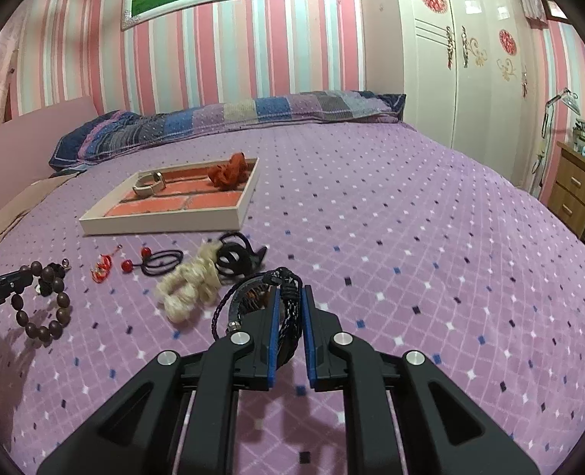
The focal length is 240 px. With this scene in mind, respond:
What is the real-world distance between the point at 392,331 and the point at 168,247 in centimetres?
29.1

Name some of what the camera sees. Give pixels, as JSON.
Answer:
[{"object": "dark braided cord bracelet", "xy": [257, 298]}]

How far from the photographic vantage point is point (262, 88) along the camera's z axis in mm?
1493

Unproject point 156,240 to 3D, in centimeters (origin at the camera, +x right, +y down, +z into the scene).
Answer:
(-20.0, 0.5, 30.8)

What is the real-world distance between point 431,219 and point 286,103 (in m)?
1.030

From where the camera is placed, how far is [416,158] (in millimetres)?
569

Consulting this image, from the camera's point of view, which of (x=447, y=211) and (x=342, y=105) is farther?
(x=342, y=105)

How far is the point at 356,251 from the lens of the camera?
0.263 m

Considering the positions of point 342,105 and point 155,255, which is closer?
point 155,255

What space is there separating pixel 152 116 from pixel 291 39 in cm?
115.6

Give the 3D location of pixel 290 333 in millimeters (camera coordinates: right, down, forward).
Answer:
(-1, 46, 108)

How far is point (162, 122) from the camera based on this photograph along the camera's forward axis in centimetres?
102.5

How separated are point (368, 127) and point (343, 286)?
39.52 inches

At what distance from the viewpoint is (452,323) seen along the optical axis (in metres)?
0.165

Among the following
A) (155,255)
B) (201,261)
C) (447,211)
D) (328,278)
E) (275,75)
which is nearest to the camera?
(201,261)

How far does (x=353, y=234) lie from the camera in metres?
0.295

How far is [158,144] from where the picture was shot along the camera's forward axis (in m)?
1.008

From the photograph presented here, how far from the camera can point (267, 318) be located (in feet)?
0.289
